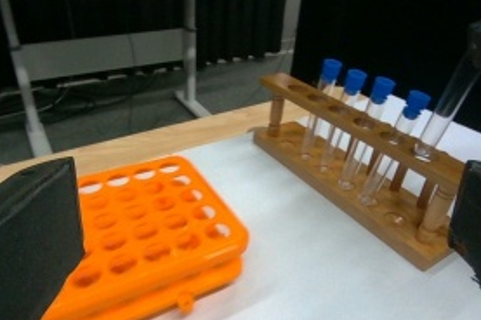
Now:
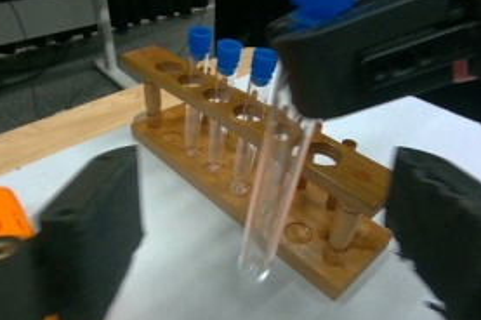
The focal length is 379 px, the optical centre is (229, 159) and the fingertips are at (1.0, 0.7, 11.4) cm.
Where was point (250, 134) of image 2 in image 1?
[369, 138]
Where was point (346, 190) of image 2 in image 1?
[444, 177]
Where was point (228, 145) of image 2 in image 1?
[335, 155]
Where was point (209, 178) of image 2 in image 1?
[320, 175]
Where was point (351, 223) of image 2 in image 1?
[444, 207]
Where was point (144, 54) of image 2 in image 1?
[277, 78]
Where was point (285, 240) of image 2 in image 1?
[384, 223]
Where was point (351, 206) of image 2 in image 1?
[447, 191]
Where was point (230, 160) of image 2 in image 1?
[337, 165]
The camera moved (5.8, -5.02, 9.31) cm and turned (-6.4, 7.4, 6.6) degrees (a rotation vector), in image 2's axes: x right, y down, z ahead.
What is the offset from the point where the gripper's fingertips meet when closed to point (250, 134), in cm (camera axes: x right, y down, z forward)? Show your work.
In image 1: (369, 138)
Lens distortion: small
Corrected for the turn = (369, 138) rotated by (6.4, -7.4, -6.6) degrees = (312, 84)
Shift in x = 312 - 250 = 62 px
Pixels from centre = 312 - 229 = 83 px
Depth = (focal length * move right - pixels from centre * move ahead) / shift = (379 * 5.8 - 83 * 9.31) / 62 = (2198.2 - 772.73) / 62 = 1425.47 / 62 = 23.0 cm
Right of the camera = (x - centre x) * depth / focal length = (250 - 229) * 23.0 / 379 = 1.3 cm
Down from the camera = (y - centre y) * depth / focal length = (134 - 159) * 23.0 / 379 = -1.5 cm
Offset = (right, down, depth) - fingertips = (1.3, -1.5, 23.0) - (1.0, 0.7, 11.4) = (0.3, -2.2, 11.6) cm
Is that point where the fingertips would close? no
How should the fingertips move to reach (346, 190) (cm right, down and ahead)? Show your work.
In image 1: (444, 177)
Lens distortion: small
Corrected for the turn = (444, 177) rotated by (6.4, -7.4, -6.6) degrees = (382, 114)
Shift in y = 114 - 190 = -76 px
Pixels from centre = 114 - 159 = -45 px
Depth = (focal length * move down - pixels from centre * move ahead) / shift = (379 * (-5.02) - (-45) * 9.31) / (-76) = (-1902.58 - (-418.95)) / (-76) = -1483.63 / (-76) = 19.5 cm
Right of the camera = (x - centre x) * depth / focal length = (346 - 229) * 19.5 / 379 = 6.0 cm
Down from the camera = (y - centre y) * depth / focal length = (190 - 159) * 19.5 / 379 = 1.6 cm
Offset = (right, down, depth) - fingertips = (6.0, 1.6, 19.5) - (1.0, 0.7, 11.4) = (5.0, 0.9, 8.1) cm
Is that point where the fingertips would close? no
